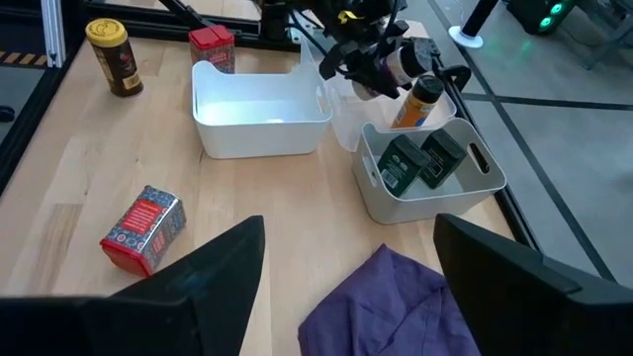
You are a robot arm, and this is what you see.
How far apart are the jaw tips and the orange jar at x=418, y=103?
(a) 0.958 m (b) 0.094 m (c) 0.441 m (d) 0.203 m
(c)

